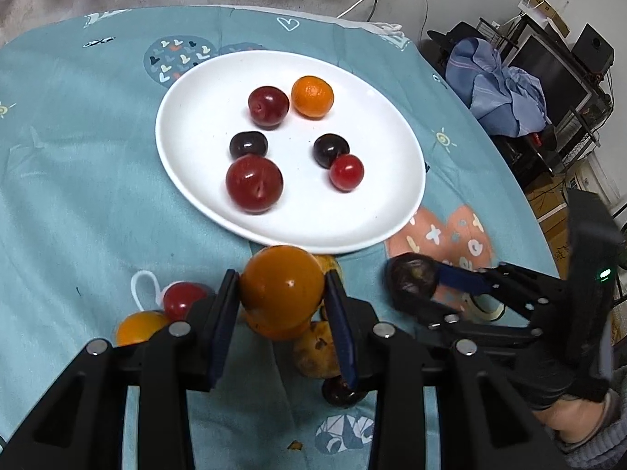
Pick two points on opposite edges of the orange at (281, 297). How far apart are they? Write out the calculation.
True size: about 3.6 cm
Edges: (281, 245), (281, 332)
Apparent size = 332 - 245 = 87 px
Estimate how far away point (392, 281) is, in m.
0.191
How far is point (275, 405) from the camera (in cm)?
15.0
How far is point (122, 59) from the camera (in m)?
0.287
